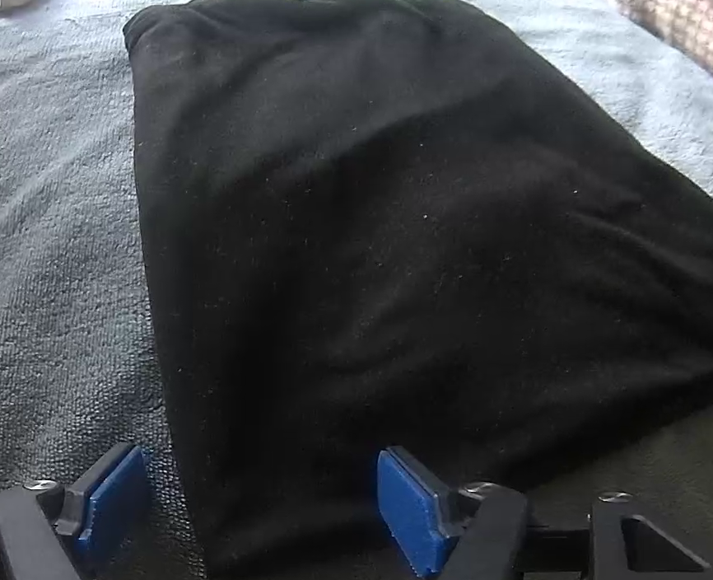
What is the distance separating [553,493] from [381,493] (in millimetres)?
62

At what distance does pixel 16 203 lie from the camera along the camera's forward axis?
0.217 meters

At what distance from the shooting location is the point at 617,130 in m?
0.269

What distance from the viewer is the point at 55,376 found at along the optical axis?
169 mm

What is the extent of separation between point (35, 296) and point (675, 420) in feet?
0.720

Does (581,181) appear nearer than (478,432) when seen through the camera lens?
No

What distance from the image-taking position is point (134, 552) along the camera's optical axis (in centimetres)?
14.0

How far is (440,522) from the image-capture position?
102 millimetres

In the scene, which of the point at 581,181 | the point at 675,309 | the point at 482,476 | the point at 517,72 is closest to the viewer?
the point at 482,476

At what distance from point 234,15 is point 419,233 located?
18.5cm

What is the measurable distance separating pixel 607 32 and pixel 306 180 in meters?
0.340

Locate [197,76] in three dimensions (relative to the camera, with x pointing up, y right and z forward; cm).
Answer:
(9.6, -6.8, 25.9)

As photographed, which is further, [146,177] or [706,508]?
[146,177]

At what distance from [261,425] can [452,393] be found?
2.18 inches

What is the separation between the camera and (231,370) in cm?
16.9

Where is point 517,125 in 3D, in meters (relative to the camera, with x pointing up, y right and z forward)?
(0.072, 0.073, 0.264)

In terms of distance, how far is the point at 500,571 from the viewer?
0.078 meters

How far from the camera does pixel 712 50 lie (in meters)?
0.403

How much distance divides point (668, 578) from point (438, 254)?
14.5 cm

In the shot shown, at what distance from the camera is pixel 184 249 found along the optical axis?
0.615 ft

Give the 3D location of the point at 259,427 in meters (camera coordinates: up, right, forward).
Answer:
(-0.037, -0.025, 0.162)

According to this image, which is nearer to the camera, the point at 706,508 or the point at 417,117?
the point at 706,508

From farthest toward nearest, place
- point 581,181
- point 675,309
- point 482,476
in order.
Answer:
1. point 581,181
2. point 675,309
3. point 482,476
